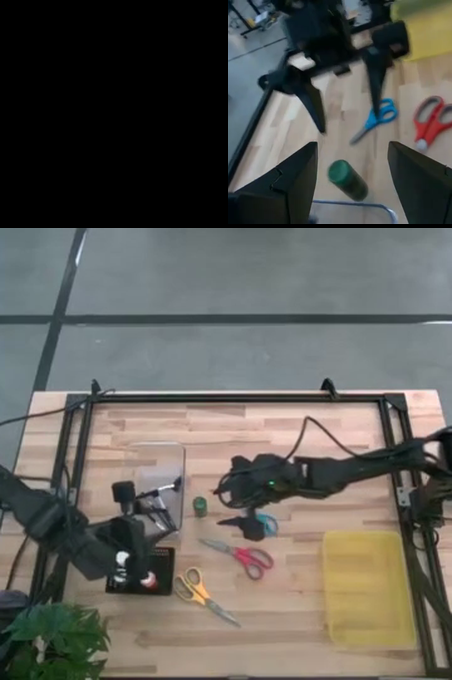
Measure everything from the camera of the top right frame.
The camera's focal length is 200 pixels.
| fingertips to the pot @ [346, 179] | 159 millimetres |
